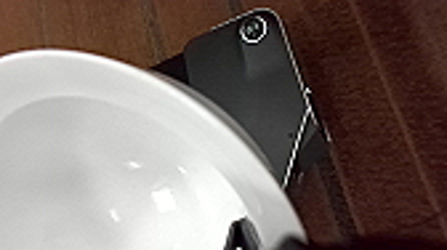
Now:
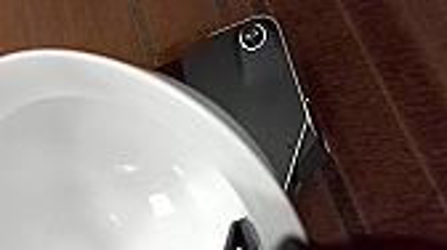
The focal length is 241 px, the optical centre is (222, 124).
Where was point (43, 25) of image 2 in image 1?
[58, 28]
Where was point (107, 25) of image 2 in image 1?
[123, 35]
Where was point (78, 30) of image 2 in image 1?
[93, 37]
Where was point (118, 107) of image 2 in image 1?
moved
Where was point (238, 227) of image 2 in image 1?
on the gripper
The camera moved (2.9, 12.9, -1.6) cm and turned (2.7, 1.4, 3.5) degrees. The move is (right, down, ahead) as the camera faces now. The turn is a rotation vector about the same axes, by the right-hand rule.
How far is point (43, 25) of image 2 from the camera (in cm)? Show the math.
Same point in image 1: (58, 28)
Lens distortion: small
With the camera's turn undone = (58, 28) rotated by (-2.7, -1.4, -3.5) degrees = (47, 50)
Parallax in y = 50 − 25 = 25 px
Pixels from centre = 50 − 124 = -74 px
Depth = (focal length × move down − pixels from centre × move ahead) ÷ parallax = (241 × 12.9 − (-74) × (-1.6)) ÷ 25 = (3108.9 − 118.4) ÷ 25 = 2990.5 ÷ 25 = 119.6 cm
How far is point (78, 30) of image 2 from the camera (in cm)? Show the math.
Same point in image 1: (93, 37)
Lens distortion: small
With the camera's turn undone = (93, 37) rotated by (-2.7, -1.4, -3.5) degrees = (83, 57)
Parallax in y = 57 − 30 = 27 px
Pixels from centre = 57 − 124 = -67 px
Depth = (focal length × move down − pixels from centre × move ahead) ÷ parallax = (241 × 12.9 − (-67) × (-1.6)) ÷ 27 = (3108.9 − 107.2) ÷ 27 = 3001.7 ÷ 27 = 111.2 cm
